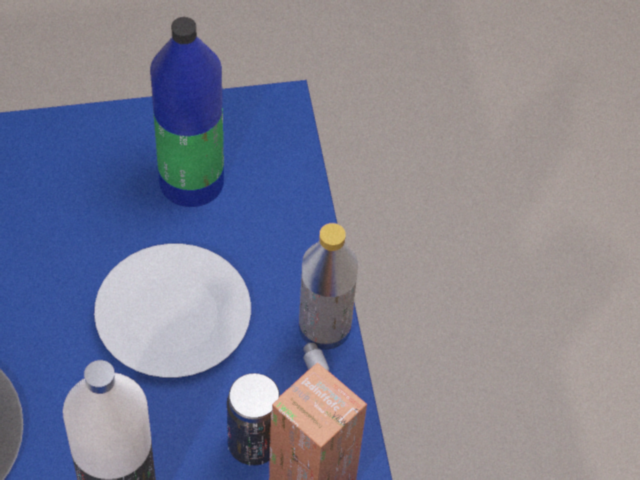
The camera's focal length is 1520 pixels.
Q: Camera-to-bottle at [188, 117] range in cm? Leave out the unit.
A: 187
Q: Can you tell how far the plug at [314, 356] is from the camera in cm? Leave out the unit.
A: 188
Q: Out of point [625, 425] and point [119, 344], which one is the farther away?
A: point [625, 425]
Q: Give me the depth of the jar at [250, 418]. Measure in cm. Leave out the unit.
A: 172
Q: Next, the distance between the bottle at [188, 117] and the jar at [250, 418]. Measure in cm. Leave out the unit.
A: 39
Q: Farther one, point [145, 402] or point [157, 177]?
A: point [157, 177]
